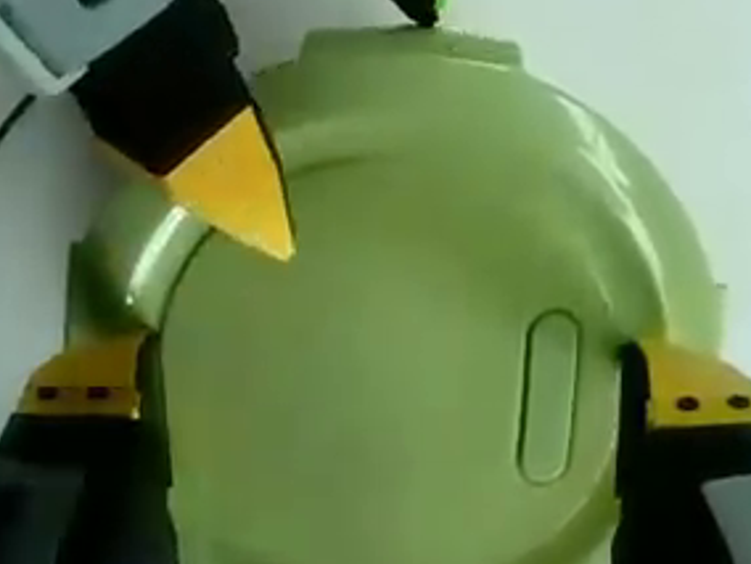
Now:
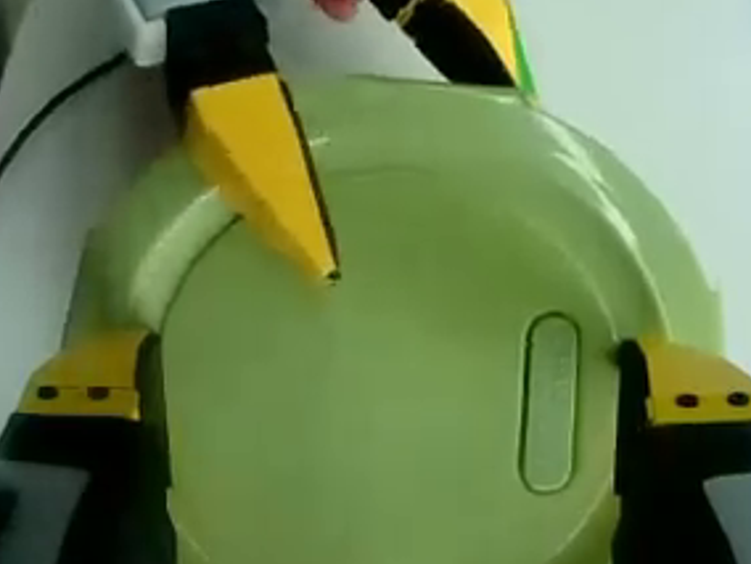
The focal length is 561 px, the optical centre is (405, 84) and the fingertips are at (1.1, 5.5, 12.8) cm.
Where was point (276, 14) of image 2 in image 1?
out of view
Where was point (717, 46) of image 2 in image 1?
out of view
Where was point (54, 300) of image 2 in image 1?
[55, 295]
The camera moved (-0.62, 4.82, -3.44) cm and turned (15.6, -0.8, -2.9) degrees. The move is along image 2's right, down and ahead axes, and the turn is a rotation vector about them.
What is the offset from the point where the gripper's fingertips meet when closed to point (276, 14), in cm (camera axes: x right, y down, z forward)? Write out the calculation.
Same point in image 1: out of view, so can't triangulate
Depth ≈ 26.3 cm
Right of the camera ≈ -6.2 cm
Down from the camera ≈ -3.3 cm
Offset = (right, down, depth) - fingertips = (-6.2, -3.3, 26.3) - (1.1, 5.5, 12.8) = (-7.3, -8.8, 13.5) cm
If I closed now, would that point be between the fingertips? no
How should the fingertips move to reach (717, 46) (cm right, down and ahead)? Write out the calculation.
Same point in image 1: out of view, so can't triangulate
Depth ≈ 25.9 cm
Right of the camera ≈ 16.2 cm
Down from the camera ≈ -2.0 cm
Offset = (right, down, depth) - fingertips = (16.2, -2.0, 25.9) - (1.1, 5.5, 12.8) = (15.1, -7.5, 13.1) cm
If I closed now, would that point be between the fingertips? no
